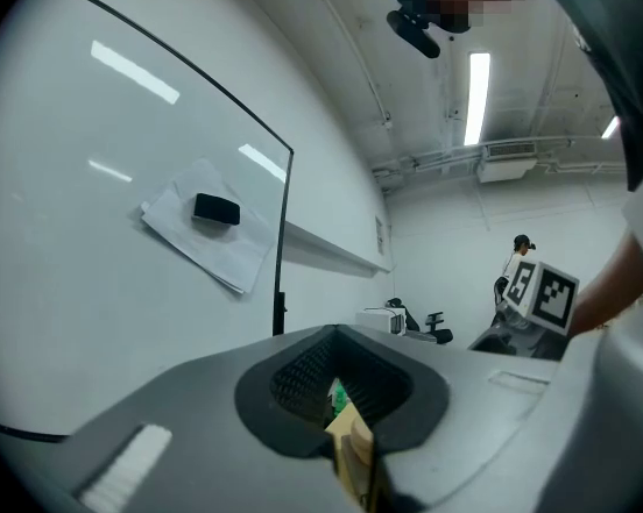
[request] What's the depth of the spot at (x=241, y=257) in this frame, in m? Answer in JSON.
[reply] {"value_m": 0.461}
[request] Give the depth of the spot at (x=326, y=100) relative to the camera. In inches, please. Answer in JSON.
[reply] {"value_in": 59.0}
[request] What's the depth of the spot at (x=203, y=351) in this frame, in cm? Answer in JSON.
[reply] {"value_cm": 34.3}
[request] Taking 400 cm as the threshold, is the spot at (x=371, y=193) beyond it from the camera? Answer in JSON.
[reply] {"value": false}
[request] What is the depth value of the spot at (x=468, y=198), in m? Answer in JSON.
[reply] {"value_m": 2.545}
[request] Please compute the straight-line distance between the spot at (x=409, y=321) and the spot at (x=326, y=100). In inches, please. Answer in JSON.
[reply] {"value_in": 131.1}
